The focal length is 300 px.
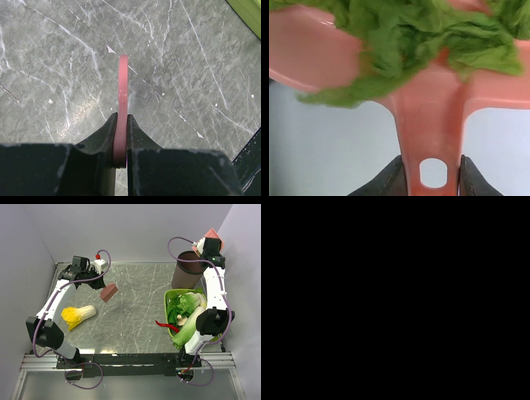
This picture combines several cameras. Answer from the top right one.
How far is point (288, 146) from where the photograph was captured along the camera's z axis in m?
0.433

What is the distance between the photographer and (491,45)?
0.111 meters

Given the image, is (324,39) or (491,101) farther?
(324,39)

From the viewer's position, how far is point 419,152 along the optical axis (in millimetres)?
132

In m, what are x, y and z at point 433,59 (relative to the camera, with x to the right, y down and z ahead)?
(0.013, -0.014, 0.116)

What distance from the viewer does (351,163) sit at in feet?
1.158

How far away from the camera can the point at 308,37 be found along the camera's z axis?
122mm

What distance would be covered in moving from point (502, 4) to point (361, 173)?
0.900ft

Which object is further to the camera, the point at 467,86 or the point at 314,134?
the point at 314,134

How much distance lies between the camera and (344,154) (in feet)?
1.176

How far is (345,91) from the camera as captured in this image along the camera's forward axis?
109mm

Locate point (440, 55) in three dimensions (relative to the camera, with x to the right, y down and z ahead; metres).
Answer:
(0.016, -0.016, 0.115)

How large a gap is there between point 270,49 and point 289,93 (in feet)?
1.047

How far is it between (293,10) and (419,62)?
2.03 inches

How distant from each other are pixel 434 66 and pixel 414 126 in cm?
2.6

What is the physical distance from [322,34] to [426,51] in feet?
0.137

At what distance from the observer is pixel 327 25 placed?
0.416ft

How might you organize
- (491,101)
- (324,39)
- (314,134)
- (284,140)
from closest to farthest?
(491,101) → (324,39) → (314,134) → (284,140)

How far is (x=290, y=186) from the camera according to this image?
1.445ft

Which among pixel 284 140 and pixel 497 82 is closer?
pixel 497 82

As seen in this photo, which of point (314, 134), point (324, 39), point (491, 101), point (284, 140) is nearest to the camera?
point (491, 101)

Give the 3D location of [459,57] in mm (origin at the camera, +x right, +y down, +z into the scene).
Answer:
(22, -15, 111)

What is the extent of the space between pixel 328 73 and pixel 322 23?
2.4 cm
